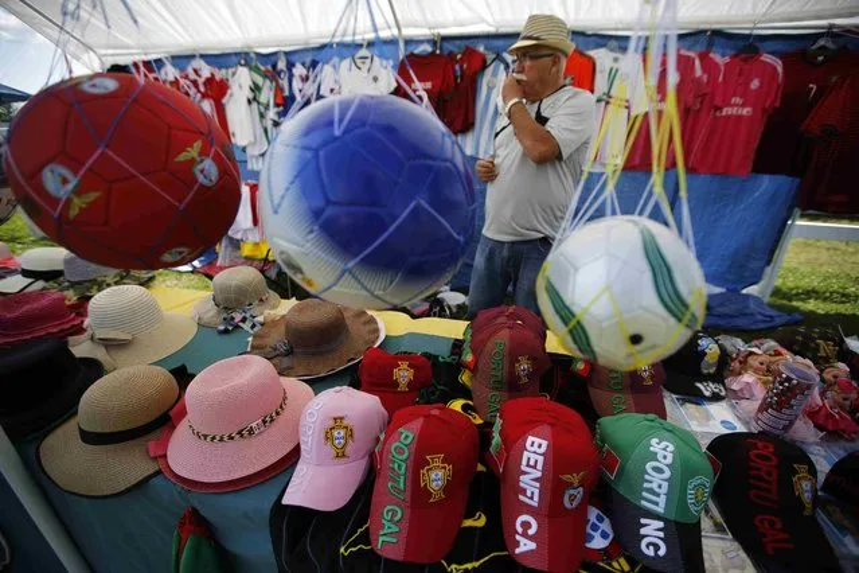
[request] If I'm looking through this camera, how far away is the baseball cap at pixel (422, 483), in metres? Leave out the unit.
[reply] 0.758
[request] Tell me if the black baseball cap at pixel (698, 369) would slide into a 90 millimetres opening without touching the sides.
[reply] No
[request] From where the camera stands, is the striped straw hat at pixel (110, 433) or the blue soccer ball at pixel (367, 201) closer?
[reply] blue soccer ball
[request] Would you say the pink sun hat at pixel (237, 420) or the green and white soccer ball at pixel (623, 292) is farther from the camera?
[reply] pink sun hat
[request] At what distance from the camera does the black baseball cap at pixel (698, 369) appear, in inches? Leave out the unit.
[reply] 46.0
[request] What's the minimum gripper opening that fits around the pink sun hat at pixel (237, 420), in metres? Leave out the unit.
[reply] 0.291
